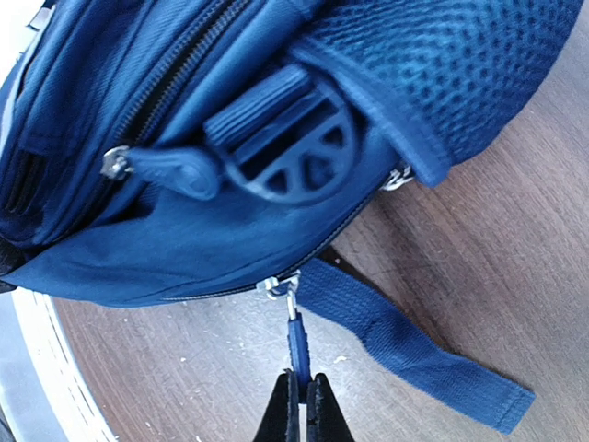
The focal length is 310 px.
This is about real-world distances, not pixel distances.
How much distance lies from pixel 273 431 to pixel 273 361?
9.9 centimetres

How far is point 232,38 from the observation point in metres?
0.07

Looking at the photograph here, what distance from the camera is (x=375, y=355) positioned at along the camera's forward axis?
13.1 cm

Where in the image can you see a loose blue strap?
(405,345)

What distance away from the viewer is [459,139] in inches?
2.63

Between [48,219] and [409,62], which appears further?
[48,219]

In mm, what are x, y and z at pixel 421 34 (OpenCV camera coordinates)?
(28, -42, 59)

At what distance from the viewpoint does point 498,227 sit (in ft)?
0.39

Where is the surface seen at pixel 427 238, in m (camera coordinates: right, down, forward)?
(0.058, 0.009, 0.132)

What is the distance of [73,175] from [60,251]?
0.097ft

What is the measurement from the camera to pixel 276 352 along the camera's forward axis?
6.11 inches

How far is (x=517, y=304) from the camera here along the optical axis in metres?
0.11

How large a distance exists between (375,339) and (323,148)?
101 millimetres

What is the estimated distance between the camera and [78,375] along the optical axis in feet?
0.76

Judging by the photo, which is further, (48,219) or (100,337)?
(100,337)

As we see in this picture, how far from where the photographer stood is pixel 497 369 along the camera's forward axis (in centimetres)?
11.4

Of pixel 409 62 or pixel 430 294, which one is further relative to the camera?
pixel 430 294
